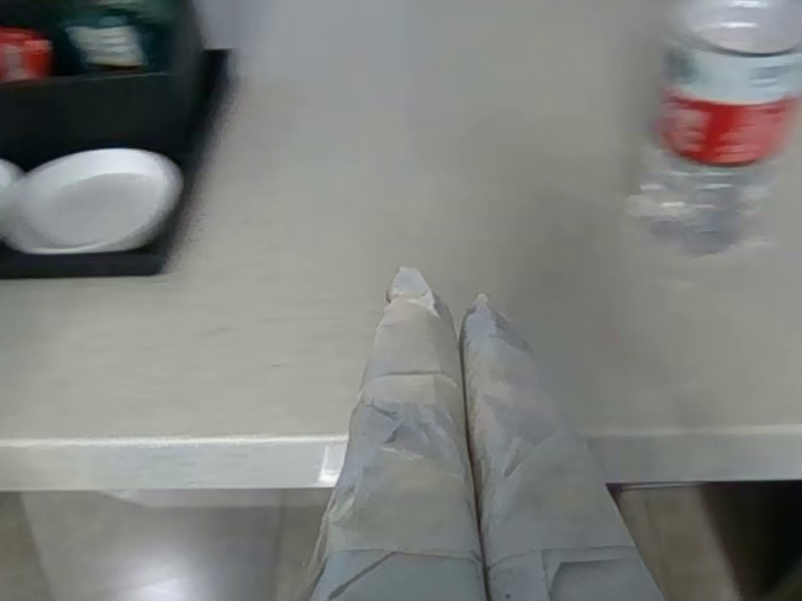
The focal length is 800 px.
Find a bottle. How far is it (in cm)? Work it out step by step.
Pixel: (748, 22)
Opposite edges: (664, 70), (798, 103)
Size in pixels = sqrt((798 - 664)^2 + (103 - 70)^2) = 138 px
Actual size ≈ 6.4 cm
Distance from the camera = focal length * actual size / size in pixels = 800 * 6.4 / 138 = 37.1 cm
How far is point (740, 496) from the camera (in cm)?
64.3
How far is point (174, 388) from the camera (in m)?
0.393
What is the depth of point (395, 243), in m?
0.457
